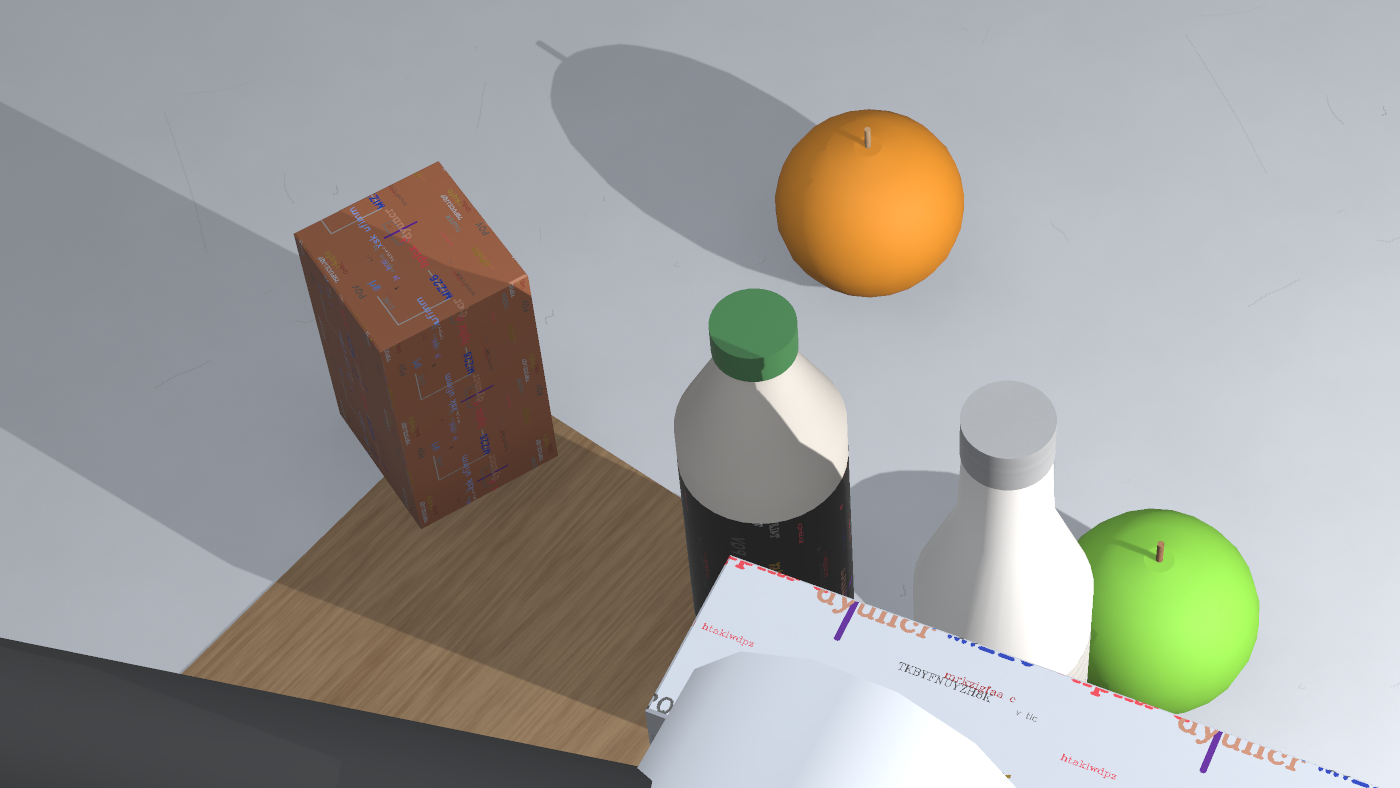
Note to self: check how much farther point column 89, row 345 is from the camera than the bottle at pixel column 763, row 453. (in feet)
0.8

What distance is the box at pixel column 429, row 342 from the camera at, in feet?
3.8

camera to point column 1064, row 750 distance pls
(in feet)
2.6

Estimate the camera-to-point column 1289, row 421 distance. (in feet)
4.1

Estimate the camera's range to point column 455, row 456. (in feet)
4.0

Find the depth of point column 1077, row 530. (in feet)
4.0

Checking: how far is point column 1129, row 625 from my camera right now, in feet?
3.7

